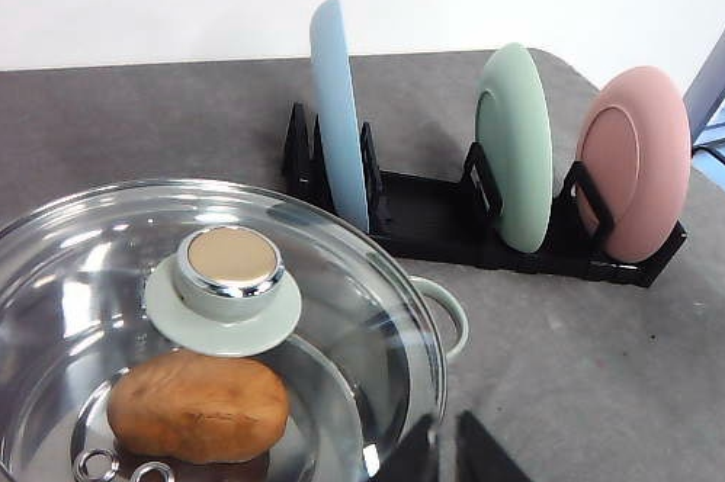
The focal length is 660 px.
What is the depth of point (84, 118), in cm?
63.0
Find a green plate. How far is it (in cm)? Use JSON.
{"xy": [513, 125], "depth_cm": 57.3}
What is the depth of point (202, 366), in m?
0.360
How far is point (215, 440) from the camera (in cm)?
35.3
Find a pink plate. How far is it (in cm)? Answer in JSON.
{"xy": [632, 147], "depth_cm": 63.1}
